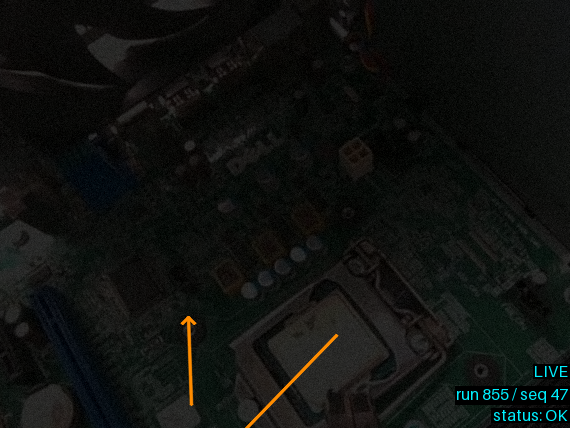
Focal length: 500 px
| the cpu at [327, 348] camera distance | 0.17 m |
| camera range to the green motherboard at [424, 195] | 0.19 m |
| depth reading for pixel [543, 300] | 0.17 m |
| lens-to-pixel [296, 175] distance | 0.20 m |
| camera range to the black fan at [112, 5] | 0.14 m |
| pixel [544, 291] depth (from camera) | 0.17 m |
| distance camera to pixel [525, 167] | 0.17 m |
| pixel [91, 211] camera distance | 0.21 m |
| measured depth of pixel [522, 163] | 0.17 m |
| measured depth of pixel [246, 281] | 0.18 m |
